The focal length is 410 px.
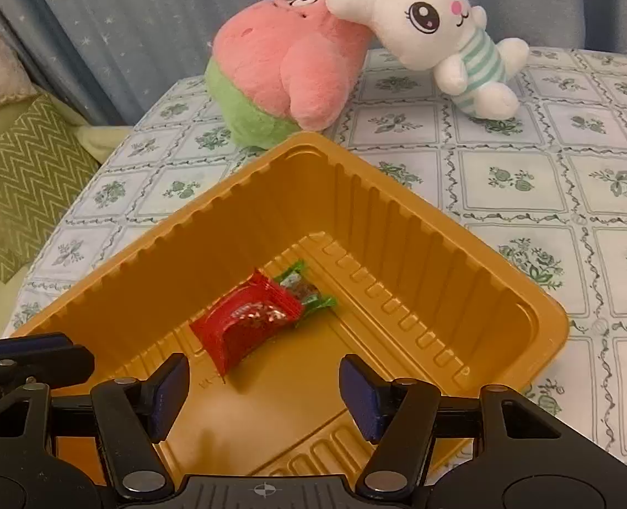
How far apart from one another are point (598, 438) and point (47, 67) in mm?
1419

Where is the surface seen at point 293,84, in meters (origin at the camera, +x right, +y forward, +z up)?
(-0.013, 0.299, 0.131)

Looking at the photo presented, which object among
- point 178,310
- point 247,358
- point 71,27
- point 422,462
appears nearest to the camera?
point 422,462

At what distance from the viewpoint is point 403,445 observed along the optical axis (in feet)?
0.227

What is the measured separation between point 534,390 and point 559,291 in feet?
0.228

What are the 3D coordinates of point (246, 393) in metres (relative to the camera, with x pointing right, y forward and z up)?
(-0.039, 0.238, -0.084)

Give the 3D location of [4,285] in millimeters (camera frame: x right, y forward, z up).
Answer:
(-857, 913, -84)

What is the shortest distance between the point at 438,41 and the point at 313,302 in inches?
9.51

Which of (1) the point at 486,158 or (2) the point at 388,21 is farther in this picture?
(1) the point at 486,158

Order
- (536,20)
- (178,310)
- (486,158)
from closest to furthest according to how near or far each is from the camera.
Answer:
1. (178,310)
2. (486,158)
3. (536,20)

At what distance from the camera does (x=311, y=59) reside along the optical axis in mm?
296

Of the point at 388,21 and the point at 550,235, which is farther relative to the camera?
the point at 388,21

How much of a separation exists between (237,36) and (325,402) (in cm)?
30.7

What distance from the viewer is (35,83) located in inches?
38.74

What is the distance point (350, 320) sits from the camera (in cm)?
25.5

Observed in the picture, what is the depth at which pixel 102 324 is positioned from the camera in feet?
0.824

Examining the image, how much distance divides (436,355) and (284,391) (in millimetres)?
92

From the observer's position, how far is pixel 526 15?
444 mm

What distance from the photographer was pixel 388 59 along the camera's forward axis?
492mm

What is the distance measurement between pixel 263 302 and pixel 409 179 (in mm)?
163

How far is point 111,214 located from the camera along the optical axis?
0.394m

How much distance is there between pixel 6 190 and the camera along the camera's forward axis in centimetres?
84.7
